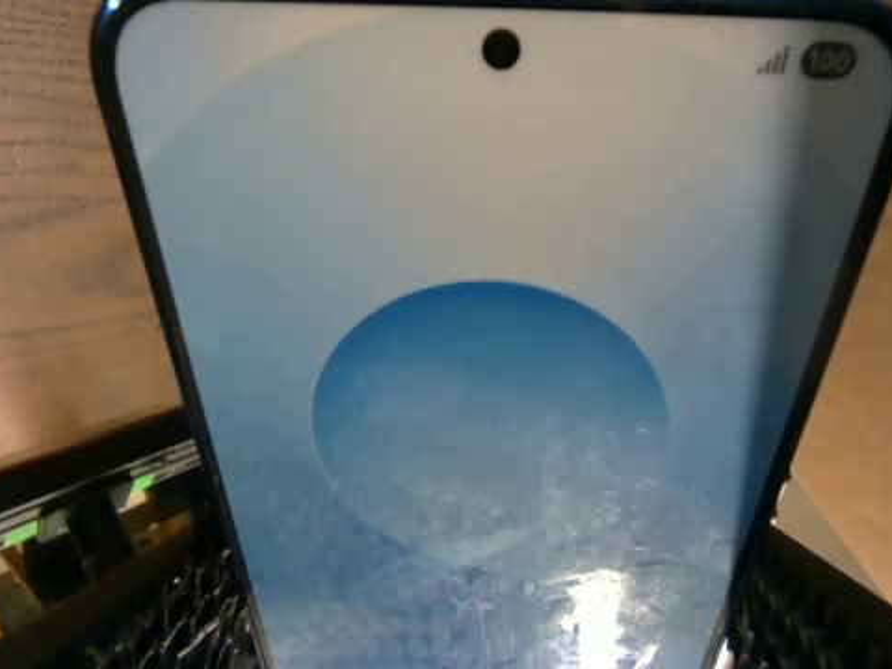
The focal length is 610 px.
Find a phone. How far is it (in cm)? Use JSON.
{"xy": [506, 212], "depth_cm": 6.6}
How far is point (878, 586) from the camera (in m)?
0.843
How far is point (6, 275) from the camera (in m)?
0.196
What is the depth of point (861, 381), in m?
0.792
